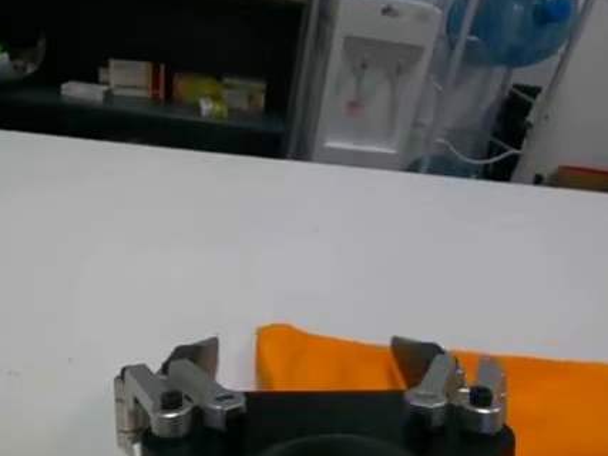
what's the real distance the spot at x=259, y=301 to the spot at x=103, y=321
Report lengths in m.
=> 0.082 meters
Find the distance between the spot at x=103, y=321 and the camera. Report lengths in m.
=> 0.228 meters
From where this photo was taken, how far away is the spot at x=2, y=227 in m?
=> 0.278 meters
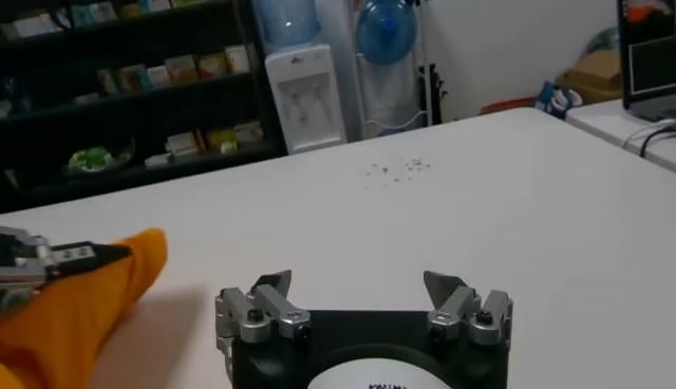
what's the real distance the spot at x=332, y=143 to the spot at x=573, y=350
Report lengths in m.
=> 1.525 meters
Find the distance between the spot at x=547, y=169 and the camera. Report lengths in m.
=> 0.490 meters
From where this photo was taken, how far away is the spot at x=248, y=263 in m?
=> 0.430 meters
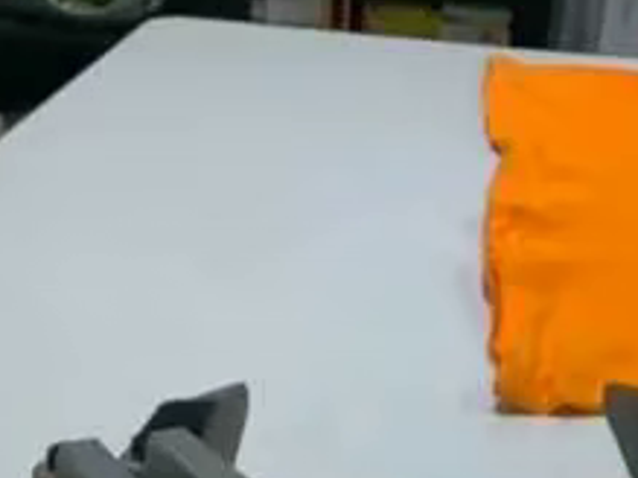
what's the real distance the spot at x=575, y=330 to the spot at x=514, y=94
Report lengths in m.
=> 0.305 meters
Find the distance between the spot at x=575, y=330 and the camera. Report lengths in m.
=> 0.387 meters
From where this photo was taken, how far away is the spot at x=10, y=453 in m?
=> 0.318 meters
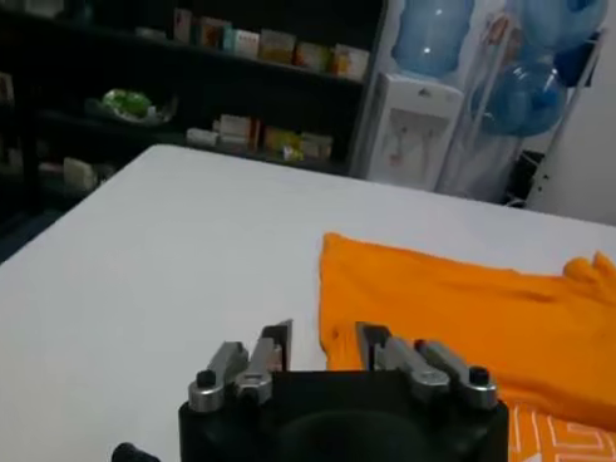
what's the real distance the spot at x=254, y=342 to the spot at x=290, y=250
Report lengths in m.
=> 0.154 meters
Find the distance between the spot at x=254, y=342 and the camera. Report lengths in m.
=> 0.327 meters
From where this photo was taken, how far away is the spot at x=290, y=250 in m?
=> 0.463 meters
